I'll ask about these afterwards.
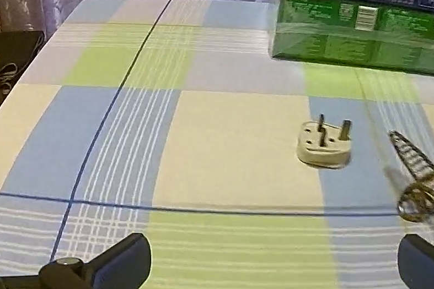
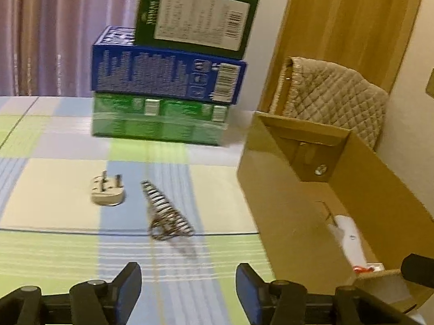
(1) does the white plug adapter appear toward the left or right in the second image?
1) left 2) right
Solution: 1
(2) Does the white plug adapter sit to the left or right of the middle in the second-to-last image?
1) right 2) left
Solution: 1
